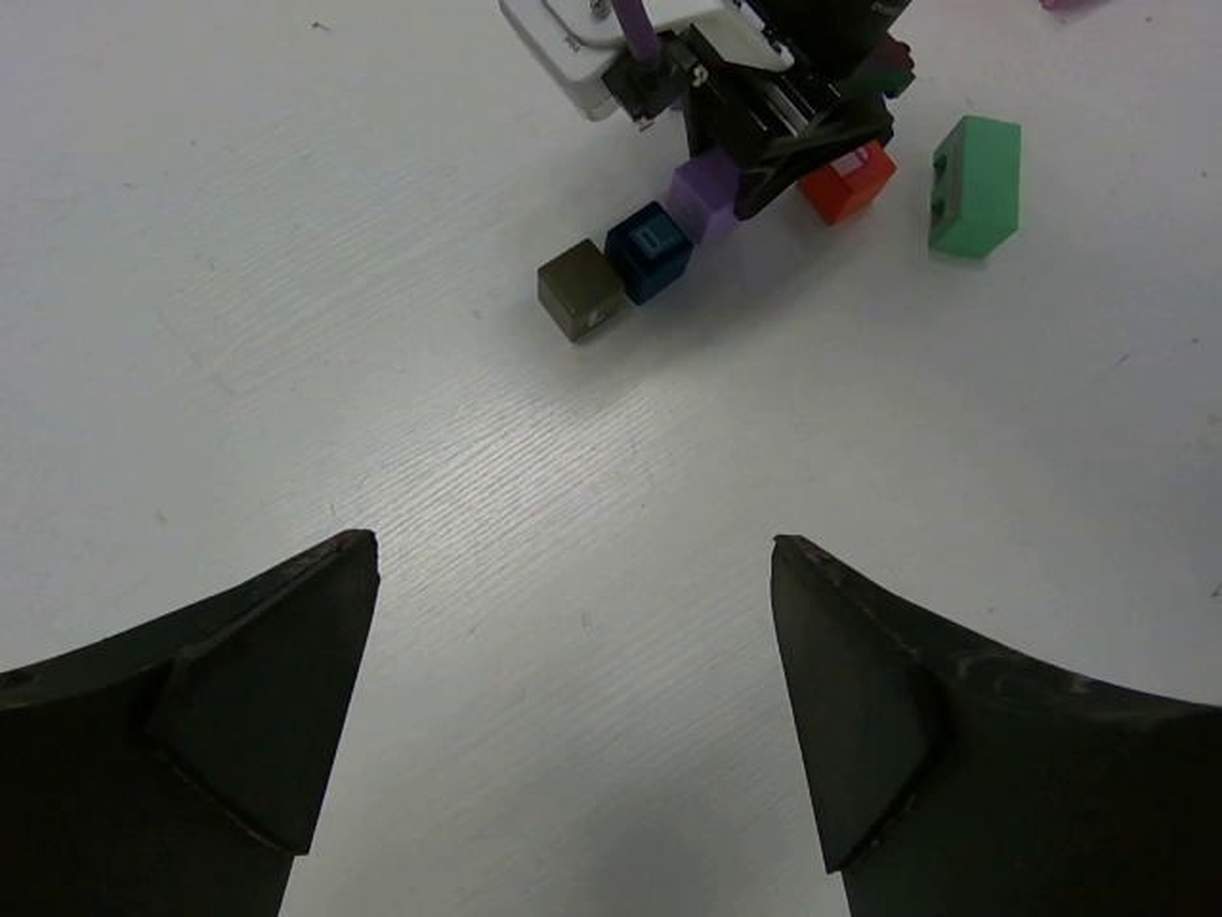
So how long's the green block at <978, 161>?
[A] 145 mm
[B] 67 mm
B
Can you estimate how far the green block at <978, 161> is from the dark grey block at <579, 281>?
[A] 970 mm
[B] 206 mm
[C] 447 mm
B
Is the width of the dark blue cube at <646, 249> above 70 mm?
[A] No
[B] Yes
A
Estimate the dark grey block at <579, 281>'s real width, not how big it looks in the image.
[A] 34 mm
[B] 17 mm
A
